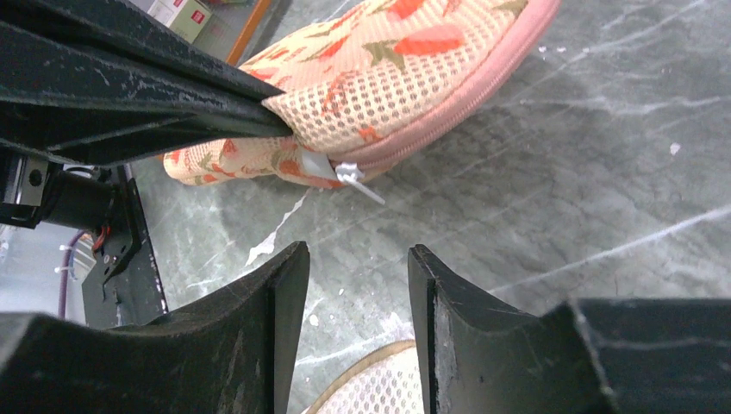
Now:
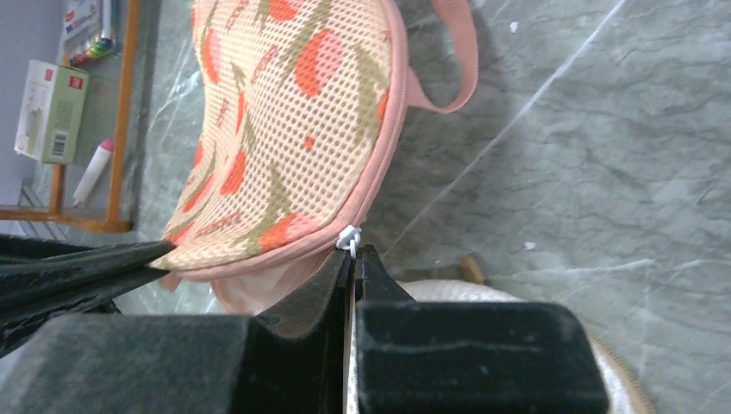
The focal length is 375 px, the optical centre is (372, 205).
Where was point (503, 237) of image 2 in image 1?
hidden
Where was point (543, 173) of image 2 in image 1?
hidden
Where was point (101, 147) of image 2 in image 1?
hidden
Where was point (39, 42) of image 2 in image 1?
out of view
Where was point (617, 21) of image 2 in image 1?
out of view
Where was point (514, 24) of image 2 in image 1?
[675, 147]
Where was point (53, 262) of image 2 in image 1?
moved
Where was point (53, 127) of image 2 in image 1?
hidden
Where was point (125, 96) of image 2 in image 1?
[239, 47]
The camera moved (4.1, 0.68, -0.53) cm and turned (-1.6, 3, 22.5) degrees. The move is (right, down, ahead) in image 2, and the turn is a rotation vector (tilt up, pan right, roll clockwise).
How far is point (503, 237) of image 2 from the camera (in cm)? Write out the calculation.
Match in image 1: hidden, so can't triangulate
Depth ≈ 18.2 cm
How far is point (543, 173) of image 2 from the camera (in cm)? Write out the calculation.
Match in image 1: hidden, so can't triangulate
Depth ≈ 17.4 cm
